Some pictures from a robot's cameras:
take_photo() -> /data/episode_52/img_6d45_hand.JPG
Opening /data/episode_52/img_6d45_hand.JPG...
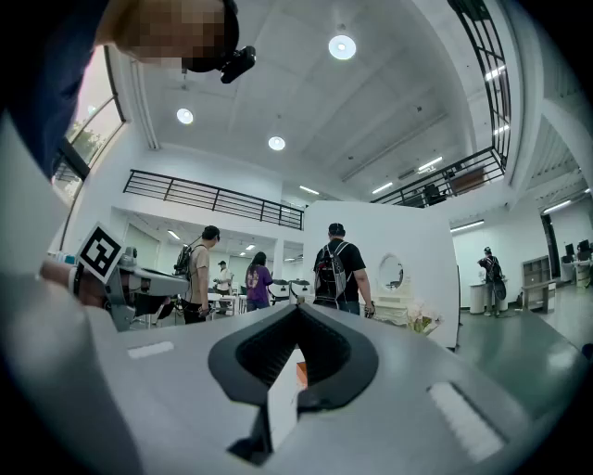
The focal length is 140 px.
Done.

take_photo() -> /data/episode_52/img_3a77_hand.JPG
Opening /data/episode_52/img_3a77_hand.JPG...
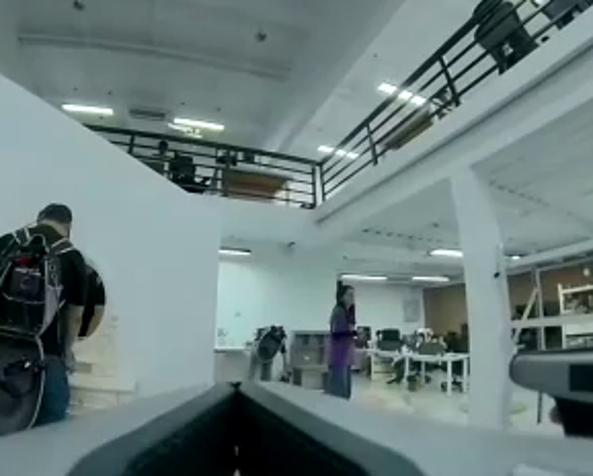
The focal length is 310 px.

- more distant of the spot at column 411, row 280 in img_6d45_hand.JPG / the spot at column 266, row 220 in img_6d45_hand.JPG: the spot at column 266, row 220 in img_6d45_hand.JPG
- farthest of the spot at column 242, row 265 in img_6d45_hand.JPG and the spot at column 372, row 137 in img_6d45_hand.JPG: the spot at column 242, row 265 in img_6d45_hand.JPG
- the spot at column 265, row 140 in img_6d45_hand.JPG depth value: 15.3 feet
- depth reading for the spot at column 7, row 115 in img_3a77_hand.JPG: 5.6 feet
